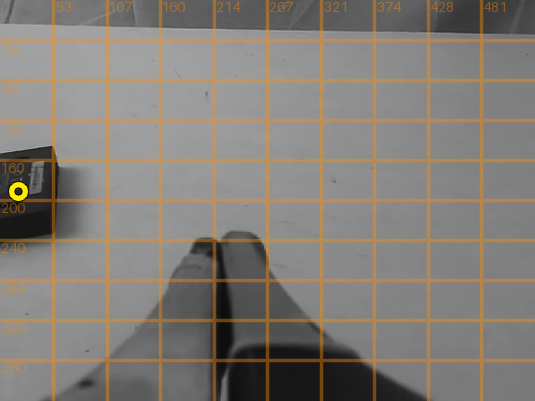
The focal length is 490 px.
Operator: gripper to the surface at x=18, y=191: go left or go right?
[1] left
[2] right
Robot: [1]
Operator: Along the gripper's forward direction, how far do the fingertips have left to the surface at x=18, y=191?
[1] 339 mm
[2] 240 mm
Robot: [2]
